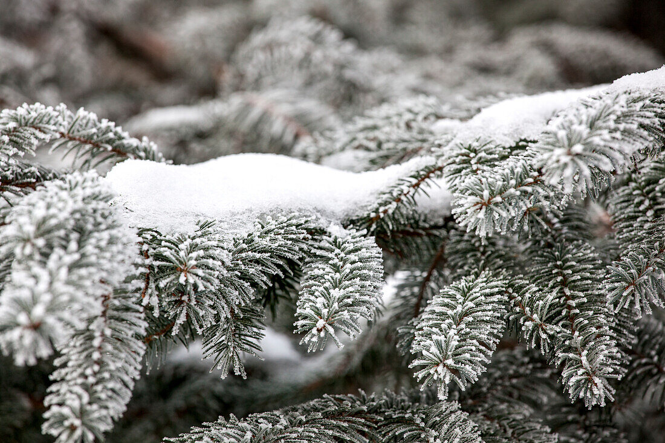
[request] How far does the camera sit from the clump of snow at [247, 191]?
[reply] 39.4 centimeters
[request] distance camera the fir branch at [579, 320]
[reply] 33.1 centimeters
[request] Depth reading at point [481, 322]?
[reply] 32.9 centimeters
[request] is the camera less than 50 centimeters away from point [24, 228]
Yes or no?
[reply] yes
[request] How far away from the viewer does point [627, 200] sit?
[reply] 39.5 centimeters
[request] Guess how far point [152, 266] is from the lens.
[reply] 31.5 centimeters
